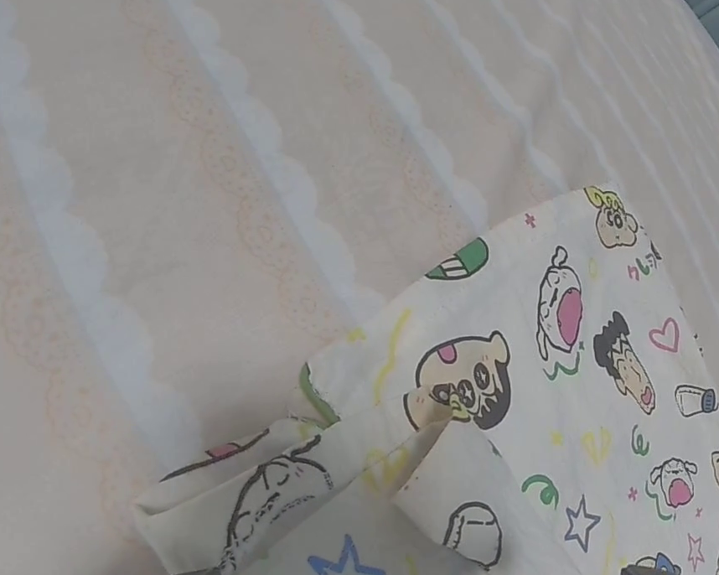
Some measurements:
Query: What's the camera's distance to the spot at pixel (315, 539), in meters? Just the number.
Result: 0.109
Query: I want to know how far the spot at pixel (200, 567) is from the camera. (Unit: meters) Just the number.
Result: 0.093
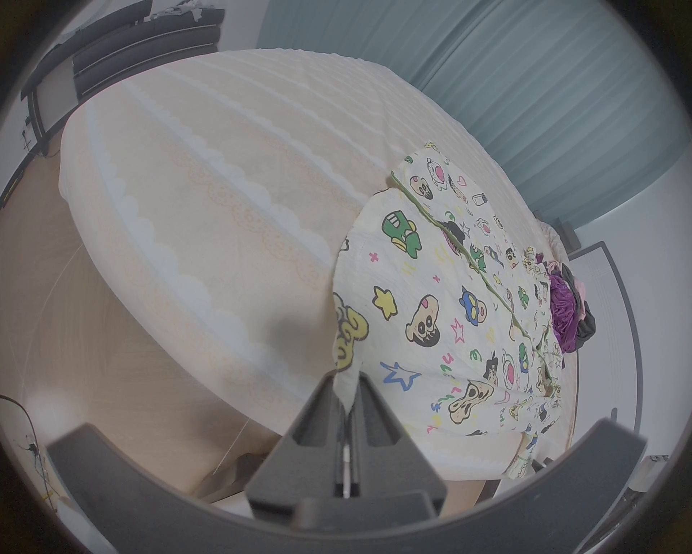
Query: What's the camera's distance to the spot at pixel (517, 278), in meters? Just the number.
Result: 0.275
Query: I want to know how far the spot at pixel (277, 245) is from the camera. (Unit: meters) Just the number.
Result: 0.118
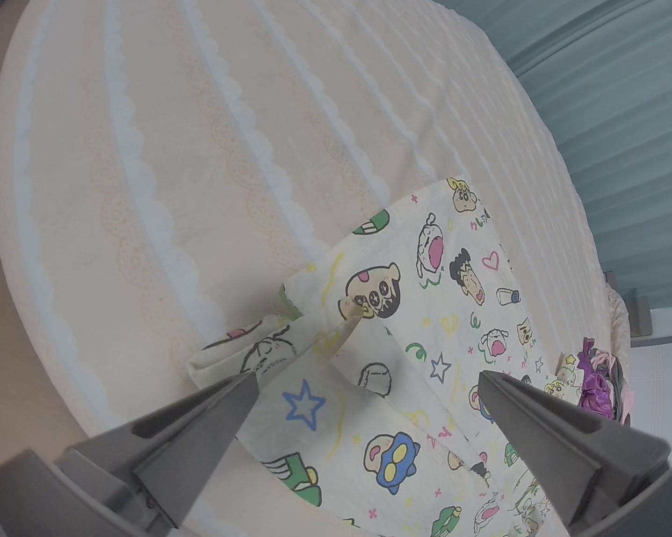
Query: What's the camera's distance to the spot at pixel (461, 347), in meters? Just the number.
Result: 0.202
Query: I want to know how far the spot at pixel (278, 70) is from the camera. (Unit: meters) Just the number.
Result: 0.170
